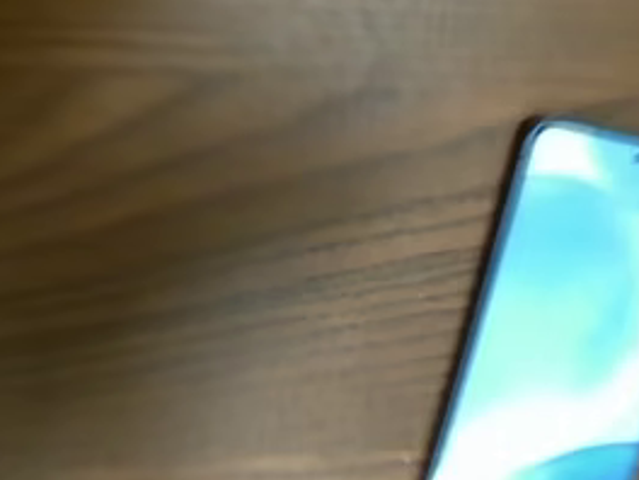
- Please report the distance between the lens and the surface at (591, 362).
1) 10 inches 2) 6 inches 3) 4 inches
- 1
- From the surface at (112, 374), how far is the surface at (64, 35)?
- 4 inches
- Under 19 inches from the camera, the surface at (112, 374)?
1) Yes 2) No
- 1
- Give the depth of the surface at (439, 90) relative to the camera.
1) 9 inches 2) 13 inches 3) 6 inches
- 1
